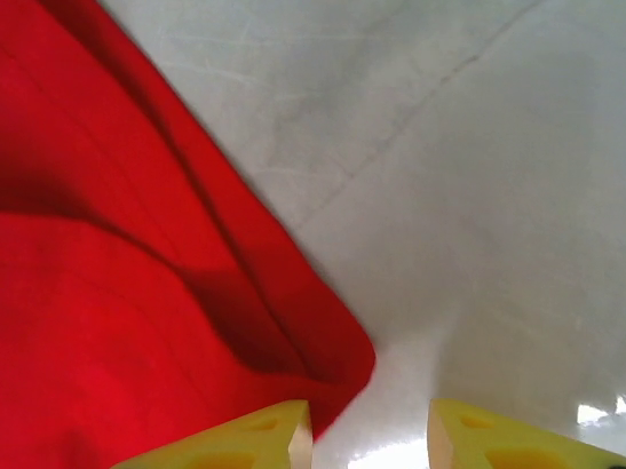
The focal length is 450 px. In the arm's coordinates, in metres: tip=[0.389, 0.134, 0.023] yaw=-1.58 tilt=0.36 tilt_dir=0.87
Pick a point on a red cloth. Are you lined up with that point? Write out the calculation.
Red cloth: at (166, 314)
Going straight down, the gripper lands at: (380, 397)
Gap right in the picture ≈ -0.052 m
Gap up in the picture ≈ 0.017 m
Picture right, in the arm's axes = (cos(yaw), sin(yaw)) = (cos(-1.58), sin(-1.58)) = (-0.009, -1.000)
Picture up, in the arm's axes = (-sin(yaw), cos(yaw)) = (1.000, -0.009)
Move = gap right × picture right + gap up × picture up = -0.052 × (-0.009, -1.000) + 0.017 × (1.000, -0.009) = (0.017, 0.052) m
Goal = tip + move = (0.389, 0.134) + (0.017, 0.052) = (0.406, 0.186) m
Distance to move = √(0.017² + 0.052²) = 0.055 m
Lined up (within 0.02 m)? 0.055 ≥ 0.02, so no
